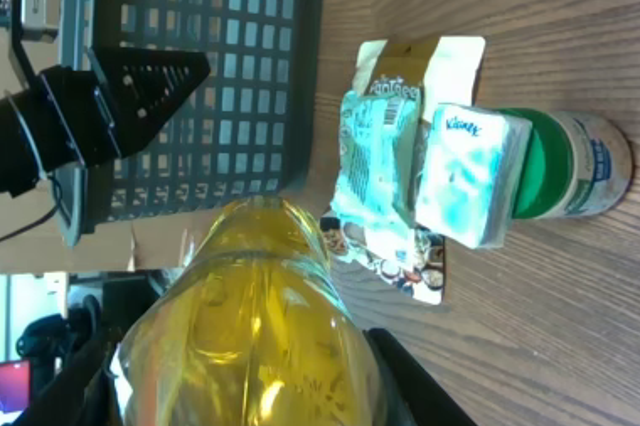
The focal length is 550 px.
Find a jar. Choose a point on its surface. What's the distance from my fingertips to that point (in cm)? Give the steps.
Where the fingertips would meet: pixel (256, 356), depth ~ 9.5 cm
Jar: pixel (578, 159), depth ~ 30.4 cm
Forward = object depth - fingertip depth = 30.4 - 9.5 = 20.9 cm
Right of the fingertips ~ 18.0 cm
Down from the fingertips ~ -3.3 cm
Total distance = sqrt(forward**2 + right**2 + down**2) = sqrt(20.9**2 + 18.0**2 + (-3.3)**2) = 27.8 cm
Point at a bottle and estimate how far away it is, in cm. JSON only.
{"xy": [250, 383], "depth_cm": 7.2}
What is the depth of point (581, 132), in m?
0.313
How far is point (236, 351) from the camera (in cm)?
7.5
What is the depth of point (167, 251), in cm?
104.7
